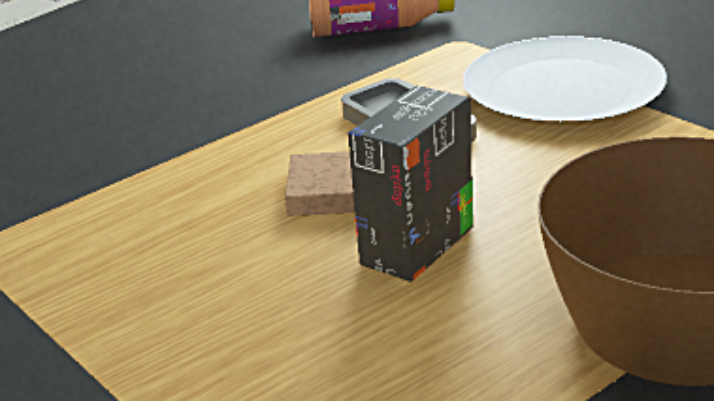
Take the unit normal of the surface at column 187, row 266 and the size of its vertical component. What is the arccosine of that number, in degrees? 0°
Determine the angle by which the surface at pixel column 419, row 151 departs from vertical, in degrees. 1°
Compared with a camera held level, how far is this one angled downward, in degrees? 30°
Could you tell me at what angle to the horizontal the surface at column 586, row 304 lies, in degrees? 74°
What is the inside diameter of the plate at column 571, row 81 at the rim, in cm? 13.9 cm
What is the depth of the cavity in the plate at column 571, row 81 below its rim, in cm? 0.9 cm
